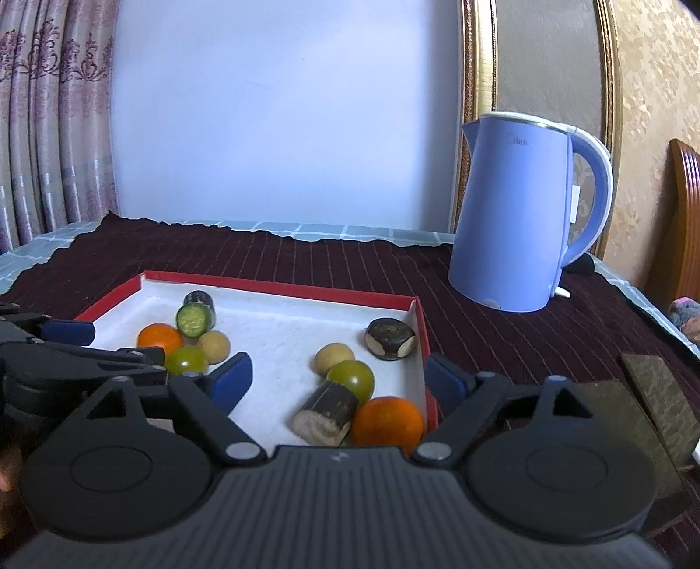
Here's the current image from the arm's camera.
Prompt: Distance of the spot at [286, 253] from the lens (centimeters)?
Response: roughly 49.7 cm

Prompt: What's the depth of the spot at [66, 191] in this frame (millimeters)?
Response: roughly 846 mm

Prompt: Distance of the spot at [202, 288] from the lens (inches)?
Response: roughly 13.4 in

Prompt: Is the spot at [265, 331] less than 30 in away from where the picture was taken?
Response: yep

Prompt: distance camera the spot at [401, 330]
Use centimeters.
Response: roughly 27.5 cm

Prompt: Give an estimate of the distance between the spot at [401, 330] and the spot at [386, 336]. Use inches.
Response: roughly 0.6 in

